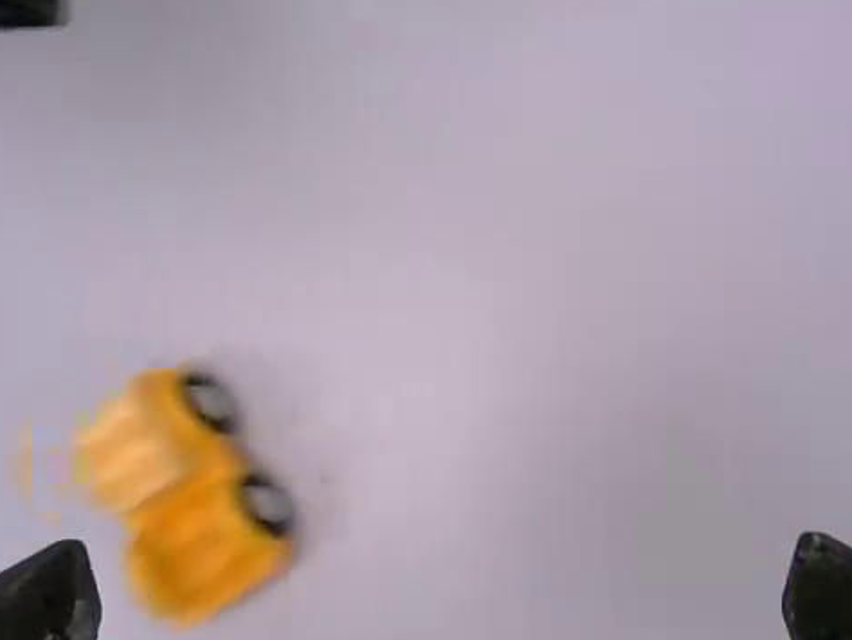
From the end effector fingertips to the orange-yellow toy-brick car it is 200mm.
